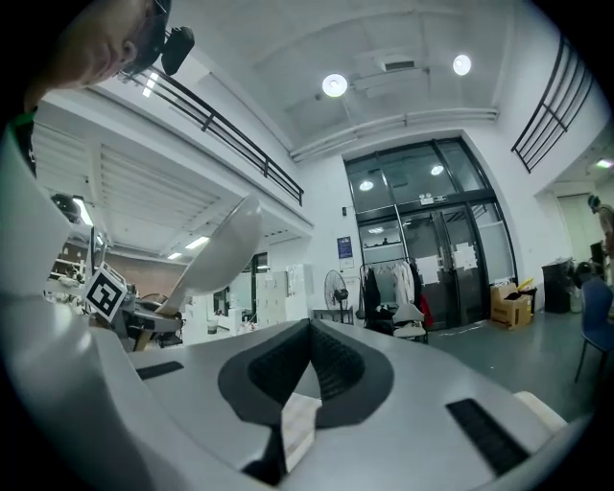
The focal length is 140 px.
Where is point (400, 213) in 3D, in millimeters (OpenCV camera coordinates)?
(2022, -805, 2914)

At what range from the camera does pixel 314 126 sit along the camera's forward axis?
12.248ft

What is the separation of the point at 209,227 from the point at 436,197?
17.555 ft

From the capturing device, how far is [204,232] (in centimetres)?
326.7

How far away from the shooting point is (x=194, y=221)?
2.538 m

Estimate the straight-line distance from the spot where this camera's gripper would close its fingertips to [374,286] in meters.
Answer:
2.942

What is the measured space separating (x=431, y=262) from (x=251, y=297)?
5.052 meters

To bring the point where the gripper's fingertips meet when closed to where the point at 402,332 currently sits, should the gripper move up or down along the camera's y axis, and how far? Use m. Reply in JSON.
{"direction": "down", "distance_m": 1.184}

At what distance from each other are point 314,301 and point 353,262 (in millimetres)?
1227

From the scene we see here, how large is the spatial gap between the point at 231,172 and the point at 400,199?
3485 millimetres

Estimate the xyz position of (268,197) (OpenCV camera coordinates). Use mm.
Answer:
(-692, -842, 2215)

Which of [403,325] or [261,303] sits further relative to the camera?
[261,303]

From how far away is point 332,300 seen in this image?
2.859 meters

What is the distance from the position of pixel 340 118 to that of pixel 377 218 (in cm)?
331.8

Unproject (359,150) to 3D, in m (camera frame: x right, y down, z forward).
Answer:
(1.334, -2.733, 3.427)

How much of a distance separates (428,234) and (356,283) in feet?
6.315

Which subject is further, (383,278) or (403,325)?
(383,278)

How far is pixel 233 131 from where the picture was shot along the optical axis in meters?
1.949

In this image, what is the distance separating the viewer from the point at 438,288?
2.361m

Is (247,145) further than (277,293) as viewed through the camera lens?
No

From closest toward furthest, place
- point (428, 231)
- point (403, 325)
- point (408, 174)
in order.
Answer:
point (403, 325)
point (428, 231)
point (408, 174)

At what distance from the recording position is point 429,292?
243.6 centimetres

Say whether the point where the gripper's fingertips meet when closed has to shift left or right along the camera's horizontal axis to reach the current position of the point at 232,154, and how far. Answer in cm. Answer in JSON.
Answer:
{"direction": "left", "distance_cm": 100.2}

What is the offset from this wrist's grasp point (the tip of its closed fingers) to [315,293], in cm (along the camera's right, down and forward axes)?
(10.4, 96.5, 307.5)

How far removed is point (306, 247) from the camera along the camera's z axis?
3.506m

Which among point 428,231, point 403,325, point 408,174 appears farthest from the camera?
point 408,174

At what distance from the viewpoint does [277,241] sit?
391.7 cm
